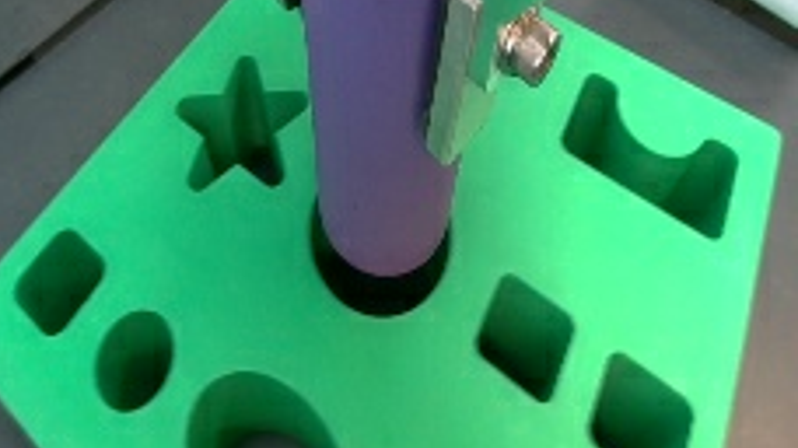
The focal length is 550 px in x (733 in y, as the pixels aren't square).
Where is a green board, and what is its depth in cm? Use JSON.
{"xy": [551, 421], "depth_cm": 17.0}
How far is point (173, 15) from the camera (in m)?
0.33
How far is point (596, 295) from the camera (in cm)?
18.9
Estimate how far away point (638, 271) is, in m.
0.19
